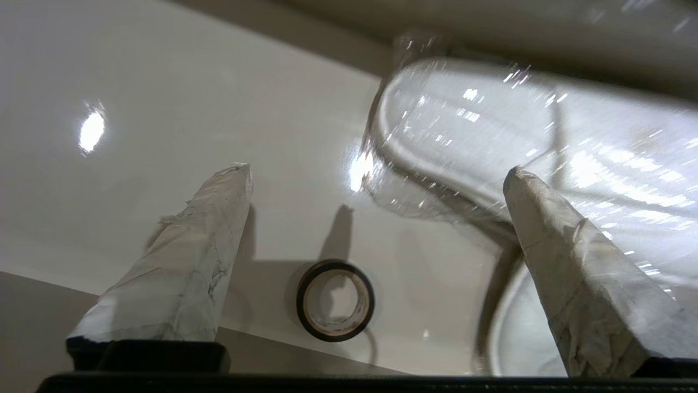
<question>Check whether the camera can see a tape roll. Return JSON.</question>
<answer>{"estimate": true}</answer>
